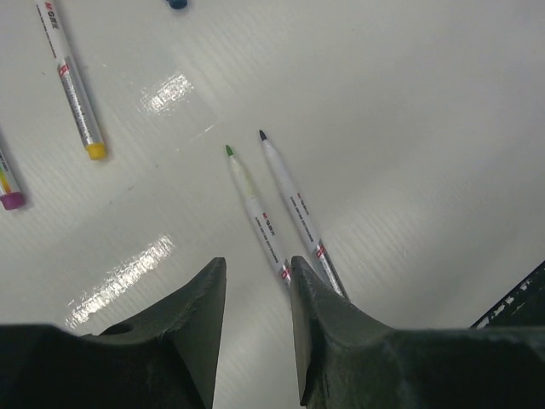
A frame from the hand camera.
If we keep only the pixel columns to the right of the yellow cap @ [95, 149]'s center, is the slim white green-tipped marker pen @ [256, 213]'s center kept?
yes
Seen from behind a backlit sign showing this photo, does the slim white green-tipped marker pen @ [256, 213] appear to the left or right of the yellow cap @ [95, 149]?
left
